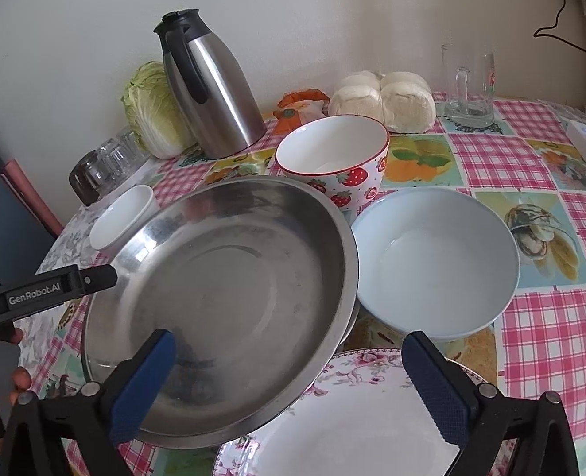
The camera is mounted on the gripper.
[request] How far does the smooth pale blue bowl near (437, 258) lie from the point of view of this shot?
[reply] 17.4 cm
[request] Looking at this photo, what's the depth of the floral plate near (348, 440)?
[reply] 12.9 cm
[request] how far between the spot at pixel (474, 116) and the floral plate near (348, 440)
[reply] 41.3 cm
[request] the depth at the strawberry bowl near (335, 156)?
[reply] 30.9 cm
[request] Seen from the camera, which is farther off, the spot at pixel (176, 103) or the steel plate near (220, 294)?
[reply] the spot at pixel (176, 103)
[request] Quick check: how far is the strawberry bowl near (335, 156) from the smooth pale blue bowl near (437, 258)?
[reply] 18.1 cm
[request] please estimate depth for the spot at pixel (474, 116)
[reply] 30.0 cm
